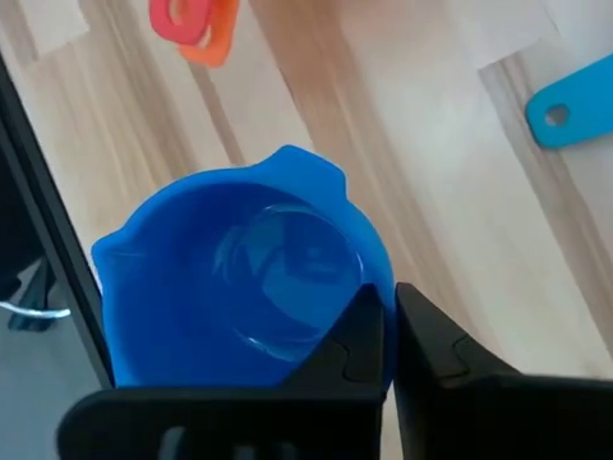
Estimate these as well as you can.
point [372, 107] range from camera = 0.210 metres.
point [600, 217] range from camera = 0.188 metres.
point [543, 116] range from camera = 0.189 metres.
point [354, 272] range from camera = 0.114 metres.
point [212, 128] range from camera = 0.227 metres.
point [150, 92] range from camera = 0.235 metres.
